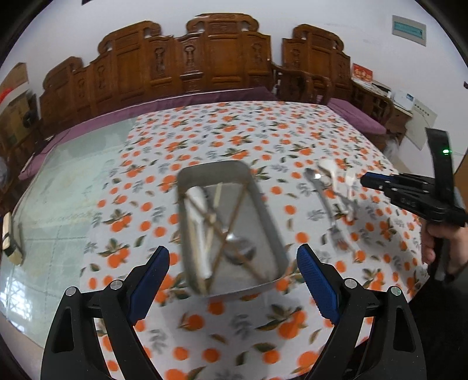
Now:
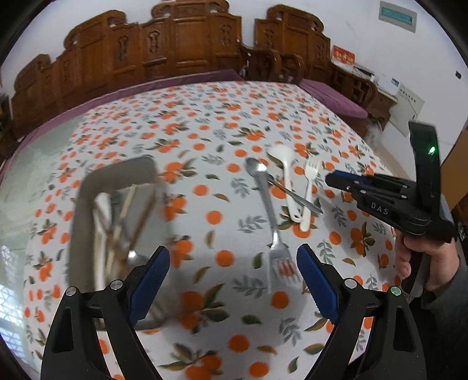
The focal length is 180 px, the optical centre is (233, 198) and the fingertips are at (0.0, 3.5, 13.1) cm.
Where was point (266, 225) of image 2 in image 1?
[325, 216]
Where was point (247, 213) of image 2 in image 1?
[311, 207]
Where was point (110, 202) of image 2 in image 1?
[203, 195]
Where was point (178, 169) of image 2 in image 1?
[254, 174]
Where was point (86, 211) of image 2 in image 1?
[180, 202]
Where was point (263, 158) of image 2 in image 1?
[316, 169]
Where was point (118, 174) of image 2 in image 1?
[209, 172]
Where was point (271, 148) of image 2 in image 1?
[320, 161]
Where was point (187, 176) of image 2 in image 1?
[264, 179]
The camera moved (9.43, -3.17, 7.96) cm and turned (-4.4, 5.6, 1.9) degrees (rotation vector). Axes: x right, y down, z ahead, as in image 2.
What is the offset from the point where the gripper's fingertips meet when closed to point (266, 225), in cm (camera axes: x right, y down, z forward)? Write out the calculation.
In image 1: (325, 216)
Lens distortion: too large to triangulate
Estimated depth ≈ 23.1 cm
Right of the camera = (x - centre x) * depth / focal length = (266 - 233) * 23.1 / 180 = 4.2 cm
Down from the camera = (y - centre y) * depth / focal length = (225 - 198) * 23.1 / 180 = 3.5 cm
From the fingertips = (right, down, depth) - fingertips = (4.2, 3.5, 23.1) - (0.0, 3.5, 13.1) = (4.2, 0.0, 10.0) cm
Would the fingertips close on that exact spot? no
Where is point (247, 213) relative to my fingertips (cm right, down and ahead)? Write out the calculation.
In image 1: (311, 207)
Lens distortion: too large to triangulate
Estimated depth ≈ 24.0 cm
Right of the camera = (x - centre x) * depth / focal length = (247 - 233) * 24.0 / 180 = 1.9 cm
Down from the camera = (y - centre y) * depth / focal length = (213 - 198) * 24.0 / 180 = 2.0 cm
From the fingertips = (right, down, depth) - fingertips = (1.9, 2.0, 24.0) - (0.0, 3.5, 13.1) = (1.9, -1.5, 10.9) cm
Would the fingertips close on that exact spot? no
